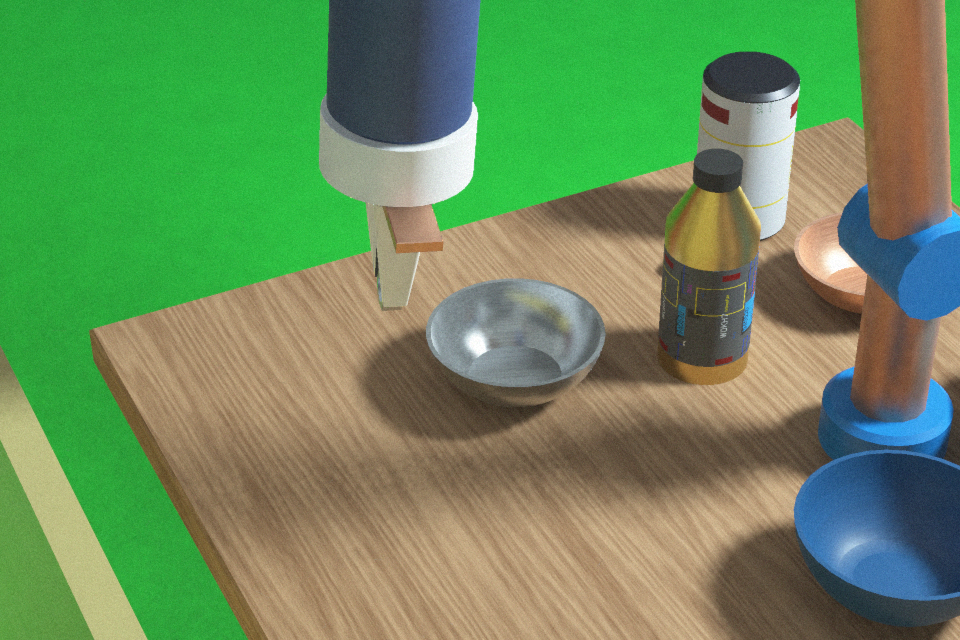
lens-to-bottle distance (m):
1.2
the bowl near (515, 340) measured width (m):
0.1
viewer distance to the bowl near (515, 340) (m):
1.3
